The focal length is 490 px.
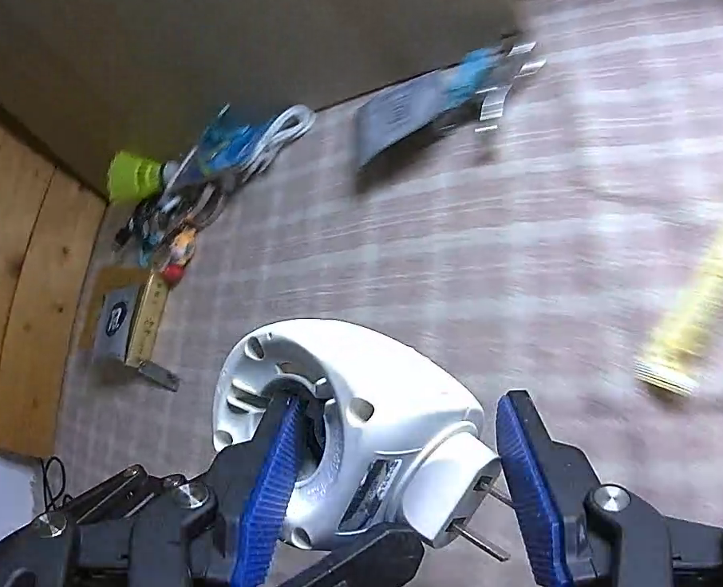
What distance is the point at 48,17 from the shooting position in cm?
30.1

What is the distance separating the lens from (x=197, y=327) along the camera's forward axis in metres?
0.356

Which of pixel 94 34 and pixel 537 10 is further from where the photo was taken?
pixel 94 34

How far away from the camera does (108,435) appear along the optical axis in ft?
1.323

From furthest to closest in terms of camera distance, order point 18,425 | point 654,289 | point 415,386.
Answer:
point 18,425 > point 654,289 > point 415,386

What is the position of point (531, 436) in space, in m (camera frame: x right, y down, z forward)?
(0.033, 0.028, 0.089)

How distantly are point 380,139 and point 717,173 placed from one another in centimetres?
18.4

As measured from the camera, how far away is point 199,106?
371 mm

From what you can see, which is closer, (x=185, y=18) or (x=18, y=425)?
(x=185, y=18)

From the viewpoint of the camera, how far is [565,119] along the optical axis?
8.94 inches

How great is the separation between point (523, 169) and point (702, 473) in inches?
6.56

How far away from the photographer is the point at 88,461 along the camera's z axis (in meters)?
0.418

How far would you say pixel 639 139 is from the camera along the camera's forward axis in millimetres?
199

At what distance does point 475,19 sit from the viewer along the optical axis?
24.9cm

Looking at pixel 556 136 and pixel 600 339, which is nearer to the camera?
pixel 600 339

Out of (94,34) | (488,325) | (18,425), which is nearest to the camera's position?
(488,325)

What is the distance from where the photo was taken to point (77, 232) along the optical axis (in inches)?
20.77

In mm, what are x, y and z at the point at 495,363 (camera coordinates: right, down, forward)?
(59, 32, 214)

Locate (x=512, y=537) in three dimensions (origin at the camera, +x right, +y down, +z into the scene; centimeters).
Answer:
(6.2, 10.4, 18.3)

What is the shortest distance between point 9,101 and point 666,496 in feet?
2.060

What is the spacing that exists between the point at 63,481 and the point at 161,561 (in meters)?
0.515

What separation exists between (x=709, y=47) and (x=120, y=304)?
1.533 feet

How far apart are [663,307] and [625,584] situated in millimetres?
156
